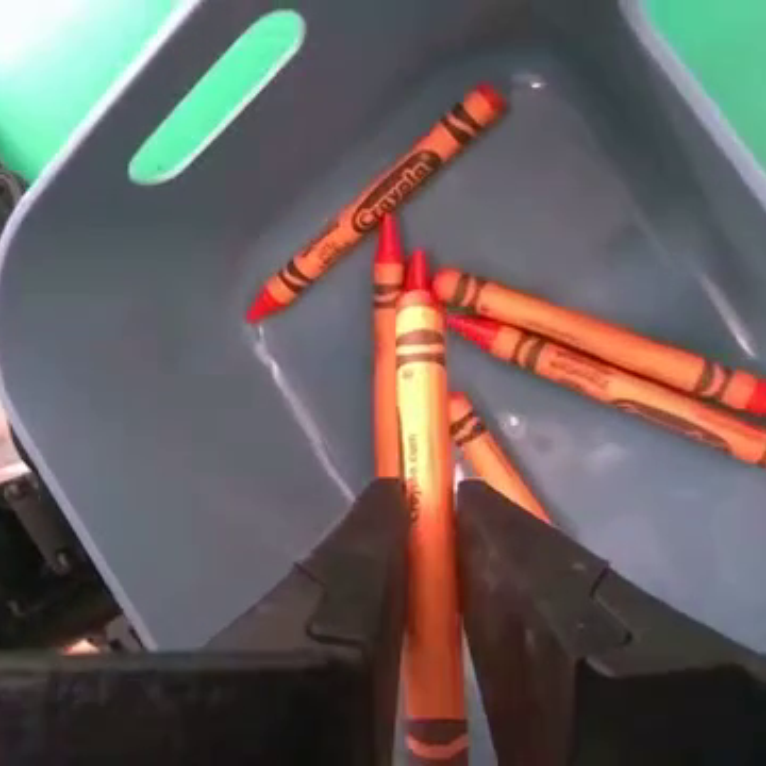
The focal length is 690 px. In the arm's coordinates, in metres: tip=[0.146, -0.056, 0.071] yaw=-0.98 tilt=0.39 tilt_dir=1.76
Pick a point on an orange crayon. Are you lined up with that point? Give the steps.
Orange crayon: at (415, 435)
Spot straight below the gripper: (515, 402)
Offset right in the image ≈ -0.002 m
Offset up in the image ≈ 0.013 m (measured parallel to the ground, though from here the point appears below the landing spot)
Image right, in the arm's axes = (cos(yaw), sin(yaw)) = (cos(-0.98), sin(-0.98)) = (0.557, -0.830)
Image up, in the arm's axes = (-sin(yaw), cos(yaw)) = (0.830, 0.557)
Move = offset right × image right + offset up × image up = -0.002 × (0.557, -0.830) + 0.013 × (0.830, 0.557) = (0.010, 0.009) m
Target = tip + move = (0.146, -0.056) + (0.010, 0.009) = (0.156, -0.047) m
Length of the move = √(0.010² + 0.009²) = 0.013 m
Lined up (within 0.02 m)? 0.013 < 0.02, so yes
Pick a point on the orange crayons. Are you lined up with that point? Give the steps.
Orange crayons: at (622, 356)
Spot straight below the gripper: (515, 402)
Offset right in the image ≈ 0.026 m
Offset up in the image ≈ 0.015 m
Image right, in the arm's axes = (cos(yaw), sin(yaw)) = (cos(-0.98), sin(-0.98)) = (0.557, -0.830)
Image up, in the arm's axes = (-sin(yaw), cos(yaw)) = (0.830, 0.557)
Move = offset right × image right + offset up × image up = 0.026 × (0.557, -0.830) + 0.015 × (0.830, 0.557) = (0.027, -0.013) m
Target = tip + move = (0.146, -0.056) + (0.027, -0.013) = (0.173, -0.069) m
Length of the move = √(0.027² + (-0.013)²) = 0.030 m
Lined up (within 0.02 m)? 0.030 ≥ 0.02, so no
